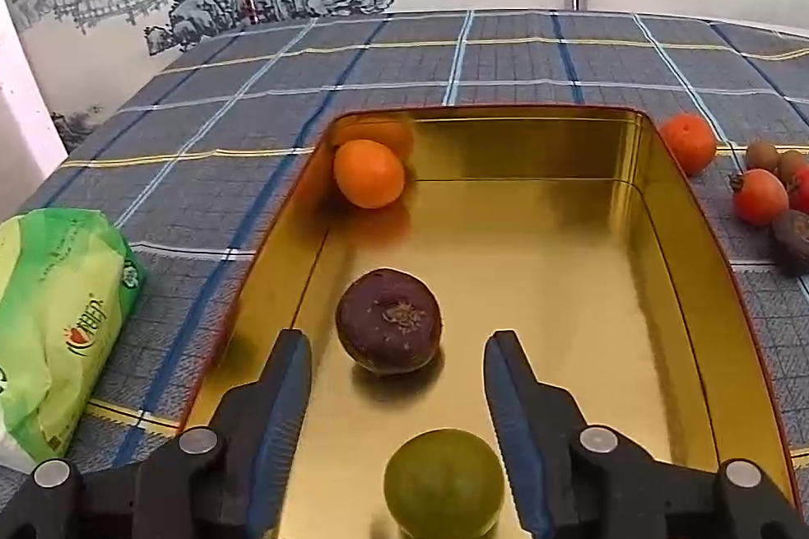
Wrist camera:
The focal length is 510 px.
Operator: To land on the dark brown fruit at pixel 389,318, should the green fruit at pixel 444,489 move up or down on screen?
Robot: Up
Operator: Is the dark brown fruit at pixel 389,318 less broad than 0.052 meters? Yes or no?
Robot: Yes
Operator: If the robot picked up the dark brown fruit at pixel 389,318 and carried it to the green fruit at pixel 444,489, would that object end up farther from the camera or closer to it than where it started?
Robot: Closer
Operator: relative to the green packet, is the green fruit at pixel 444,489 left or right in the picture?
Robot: Right
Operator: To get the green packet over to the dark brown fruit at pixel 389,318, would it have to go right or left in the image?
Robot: Right
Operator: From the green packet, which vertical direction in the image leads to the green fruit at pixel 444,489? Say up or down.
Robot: Down
